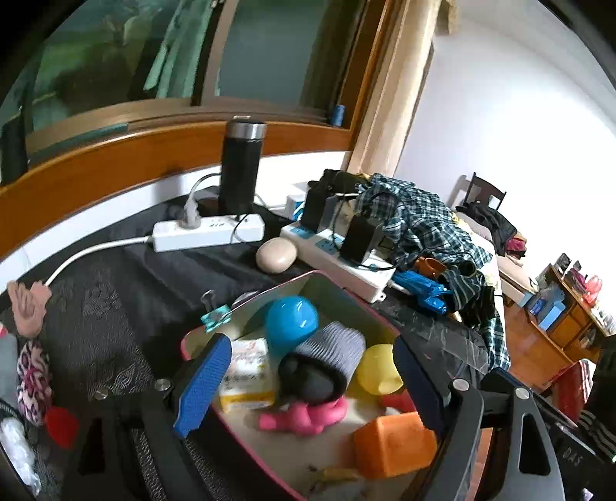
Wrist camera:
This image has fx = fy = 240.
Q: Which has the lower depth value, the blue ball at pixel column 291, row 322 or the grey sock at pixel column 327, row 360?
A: the grey sock
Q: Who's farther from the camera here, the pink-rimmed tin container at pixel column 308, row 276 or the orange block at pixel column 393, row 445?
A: the pink-rimmed tin container
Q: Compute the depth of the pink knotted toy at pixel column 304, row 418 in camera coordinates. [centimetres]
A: 16.5 cm
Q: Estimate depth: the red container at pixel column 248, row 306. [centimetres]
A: 22.2 cm
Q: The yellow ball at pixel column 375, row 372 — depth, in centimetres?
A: 20.3 cm
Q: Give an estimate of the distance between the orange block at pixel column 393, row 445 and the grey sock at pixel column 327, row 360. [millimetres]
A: 90 mm
